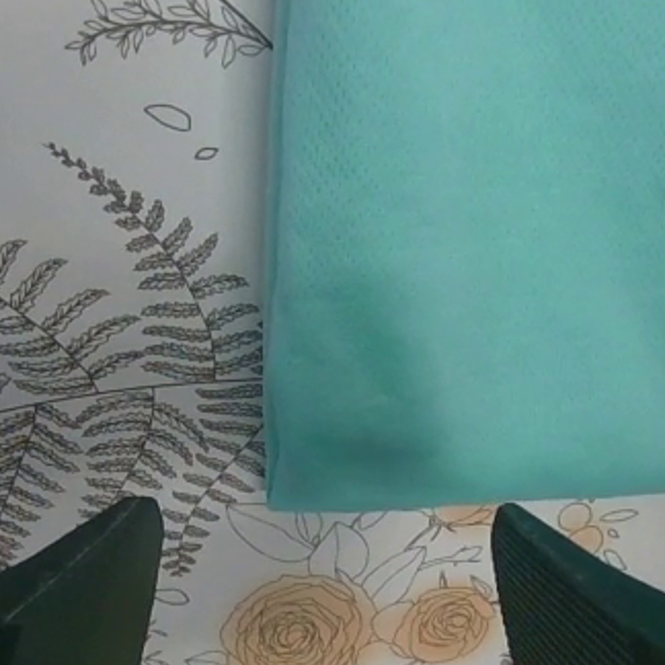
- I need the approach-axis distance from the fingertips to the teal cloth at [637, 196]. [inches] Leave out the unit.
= 2
